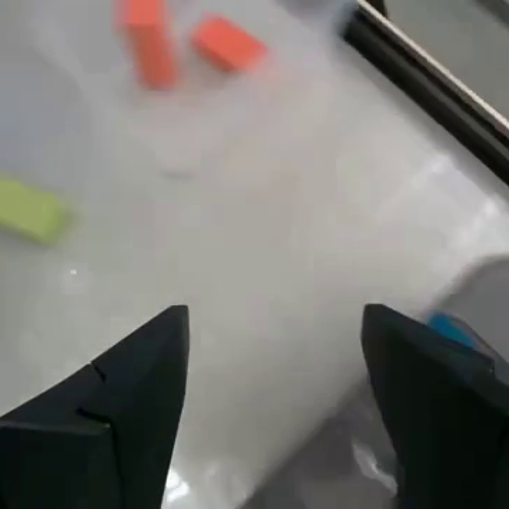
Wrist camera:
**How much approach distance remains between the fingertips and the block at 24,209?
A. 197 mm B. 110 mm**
A

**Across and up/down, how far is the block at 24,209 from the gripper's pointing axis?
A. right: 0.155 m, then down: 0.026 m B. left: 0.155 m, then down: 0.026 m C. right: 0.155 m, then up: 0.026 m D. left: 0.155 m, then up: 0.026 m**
B

